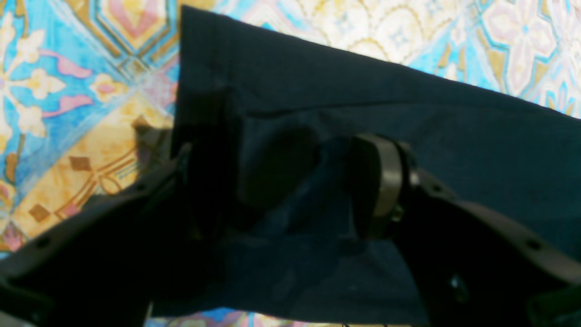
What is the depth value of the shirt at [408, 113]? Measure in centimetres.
~14 cm
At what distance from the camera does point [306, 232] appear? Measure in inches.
~5 in
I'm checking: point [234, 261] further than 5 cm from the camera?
Yes
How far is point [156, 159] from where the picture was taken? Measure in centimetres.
~13 cm
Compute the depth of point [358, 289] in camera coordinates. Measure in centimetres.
~15 cm
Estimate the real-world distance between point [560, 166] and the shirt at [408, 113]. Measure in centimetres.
~13 cm
